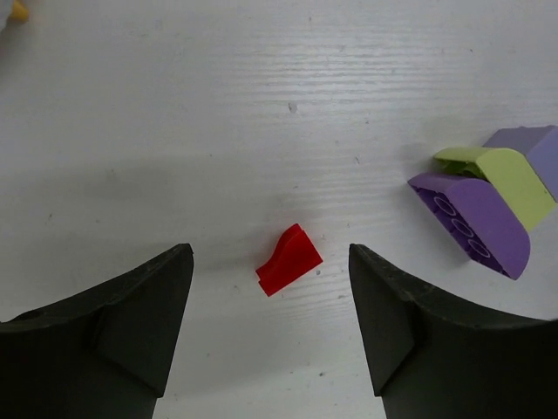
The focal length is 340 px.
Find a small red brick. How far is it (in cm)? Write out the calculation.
Pixel: (289, 260)
Opposite edges: (257, 276), (310, 242)
Apparent size = √((310 - 257)² + (276 - 242)²) = 63 px
Physical size ≈ 3.2 cm
Depth = focal length × physical size / apparent size = 340 × 3.2 / 63 = 17.3 cm
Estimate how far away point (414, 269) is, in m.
0.190
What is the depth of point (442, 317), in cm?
6.9
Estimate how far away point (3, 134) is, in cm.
14.5
